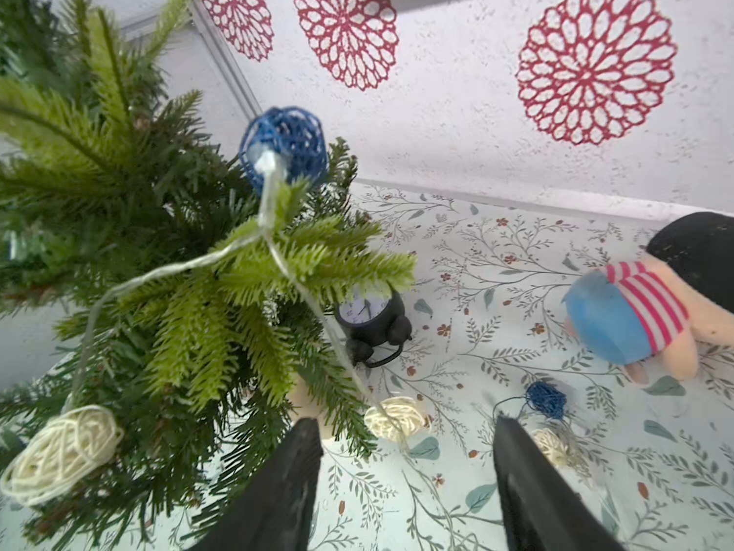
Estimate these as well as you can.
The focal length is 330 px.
Question: Determine which is closer to the fingertips between the striped plush doll and the blue ball at (285,129).
Answer: The blue ball.

Question: The small clock: left or right of the hand?
Answer: Left.

Question: Let me know the depth of the small clock.
Answer: 40.3 cm.

